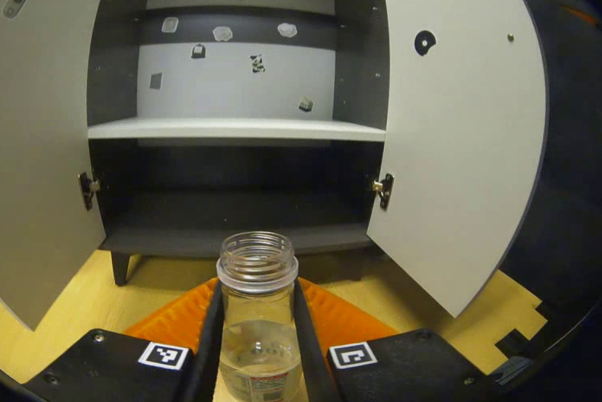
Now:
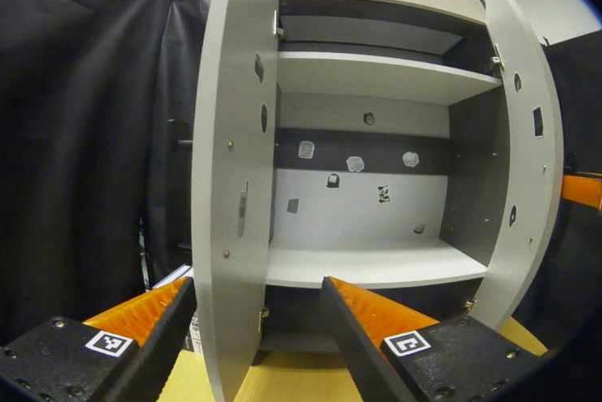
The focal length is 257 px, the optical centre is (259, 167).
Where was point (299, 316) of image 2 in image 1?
[162, 202]
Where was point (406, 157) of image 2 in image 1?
[281, 28]
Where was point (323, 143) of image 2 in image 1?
[189, 18]
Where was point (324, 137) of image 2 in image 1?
[191, 13]
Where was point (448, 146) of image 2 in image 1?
[333, 21]
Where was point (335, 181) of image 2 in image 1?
[200, 52]
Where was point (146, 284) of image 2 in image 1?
hidden
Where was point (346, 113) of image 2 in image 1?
out of view
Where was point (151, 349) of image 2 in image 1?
on the gripper
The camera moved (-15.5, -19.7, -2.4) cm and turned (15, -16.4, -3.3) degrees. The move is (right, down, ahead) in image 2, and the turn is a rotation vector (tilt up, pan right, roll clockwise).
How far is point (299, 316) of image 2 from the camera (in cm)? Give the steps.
Same point in image 1: (162, 202)
Lens distortion: too large to triangulate
Estimated depth ≈ 50.8 cm
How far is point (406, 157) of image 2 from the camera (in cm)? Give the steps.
Same point in image 1: (281, 28)
Lens distortion: too large to triangulate
Estimated depth ≈ 61.1 cm
